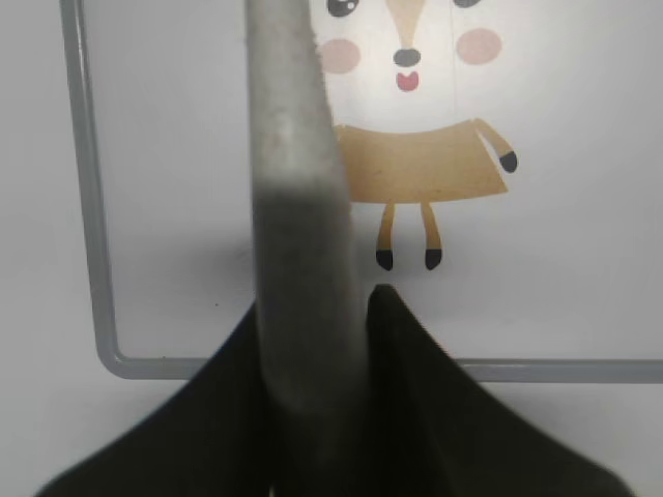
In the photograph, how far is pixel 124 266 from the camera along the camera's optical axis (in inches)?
7.28

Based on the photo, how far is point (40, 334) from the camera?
199 mm

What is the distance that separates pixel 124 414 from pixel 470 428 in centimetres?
17.5

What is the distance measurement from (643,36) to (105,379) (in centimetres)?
22.0

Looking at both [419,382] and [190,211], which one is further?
[190,211]

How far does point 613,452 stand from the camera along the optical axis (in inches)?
7.15

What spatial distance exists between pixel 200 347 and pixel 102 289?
4.2 cm

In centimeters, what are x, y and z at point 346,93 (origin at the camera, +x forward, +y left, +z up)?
(16.4, -0.4, 4.4)

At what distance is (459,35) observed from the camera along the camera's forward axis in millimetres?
157

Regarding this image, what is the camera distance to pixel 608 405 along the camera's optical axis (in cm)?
17.9

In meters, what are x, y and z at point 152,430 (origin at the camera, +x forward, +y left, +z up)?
(0.068, 0.024, -0.027)

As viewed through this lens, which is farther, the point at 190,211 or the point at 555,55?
the point at 190,211

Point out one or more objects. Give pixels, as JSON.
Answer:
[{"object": "grey knife", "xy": [295, 155]}]

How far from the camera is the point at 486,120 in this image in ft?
0.526

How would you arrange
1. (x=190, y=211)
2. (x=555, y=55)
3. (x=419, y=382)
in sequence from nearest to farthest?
1. (x=419, y=382)
2. (x=555, y=55)
3. (x=190, y=211)

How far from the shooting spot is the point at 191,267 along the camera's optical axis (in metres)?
0.182

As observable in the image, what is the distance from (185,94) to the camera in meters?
0.170

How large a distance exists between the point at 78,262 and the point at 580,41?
0.186 metres
